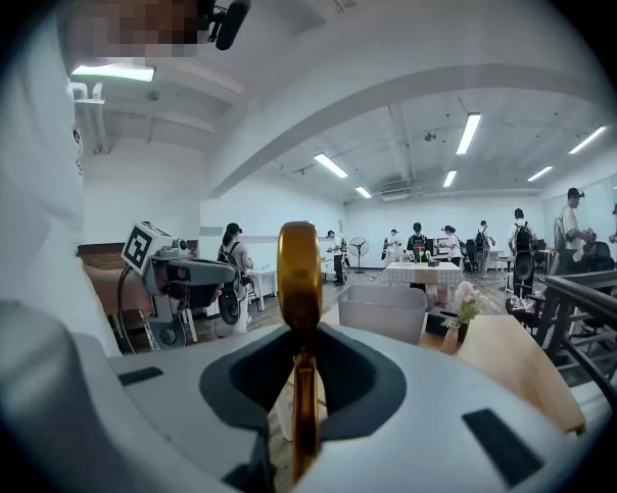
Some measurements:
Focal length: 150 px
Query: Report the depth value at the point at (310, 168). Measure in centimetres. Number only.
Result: 400.3
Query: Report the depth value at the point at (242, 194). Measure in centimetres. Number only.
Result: 301.8
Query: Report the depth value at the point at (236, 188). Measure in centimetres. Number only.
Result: 290.2
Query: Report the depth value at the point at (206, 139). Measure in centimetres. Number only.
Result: 205.6
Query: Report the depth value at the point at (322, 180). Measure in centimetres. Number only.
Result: 477.1
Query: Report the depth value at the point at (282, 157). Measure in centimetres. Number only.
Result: 328.4
